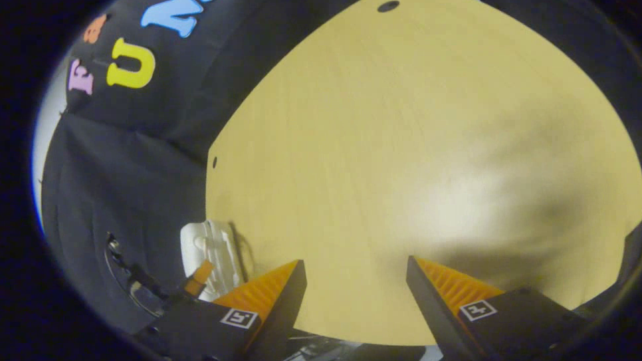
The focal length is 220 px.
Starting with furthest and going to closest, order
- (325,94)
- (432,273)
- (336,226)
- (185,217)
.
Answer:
1. (185,217)
2. (325,94)
3. (336,226)
4. (432,273)

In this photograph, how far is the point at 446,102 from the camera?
0.205 m

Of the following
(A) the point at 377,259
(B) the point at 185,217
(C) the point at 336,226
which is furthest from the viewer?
(B) the point at 185,217

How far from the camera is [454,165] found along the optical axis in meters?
0.192

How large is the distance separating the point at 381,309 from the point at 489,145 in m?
0.255

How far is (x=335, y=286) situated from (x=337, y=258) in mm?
52

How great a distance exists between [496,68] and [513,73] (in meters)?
0.024

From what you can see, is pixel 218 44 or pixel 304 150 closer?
pixel 304 150

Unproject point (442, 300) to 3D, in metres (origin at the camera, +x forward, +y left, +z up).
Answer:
(0.078, -0.058, -0.070)

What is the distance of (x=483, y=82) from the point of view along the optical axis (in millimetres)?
170

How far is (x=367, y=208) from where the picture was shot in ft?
0.856

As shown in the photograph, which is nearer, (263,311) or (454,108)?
(263,311)

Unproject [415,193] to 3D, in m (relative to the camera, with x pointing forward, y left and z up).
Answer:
(0.220, -0.104, -0.018)

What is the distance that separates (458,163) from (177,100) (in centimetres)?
101.1

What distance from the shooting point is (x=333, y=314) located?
268mm

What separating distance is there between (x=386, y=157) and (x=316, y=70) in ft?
0.952

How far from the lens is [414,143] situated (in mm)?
230

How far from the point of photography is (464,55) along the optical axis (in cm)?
18.6

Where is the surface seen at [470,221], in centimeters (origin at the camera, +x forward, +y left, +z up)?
(17.1, -14.6, -4.8)

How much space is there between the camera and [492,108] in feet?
0.537

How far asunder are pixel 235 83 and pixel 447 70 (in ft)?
2.438

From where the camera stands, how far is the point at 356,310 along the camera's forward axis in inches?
9.56
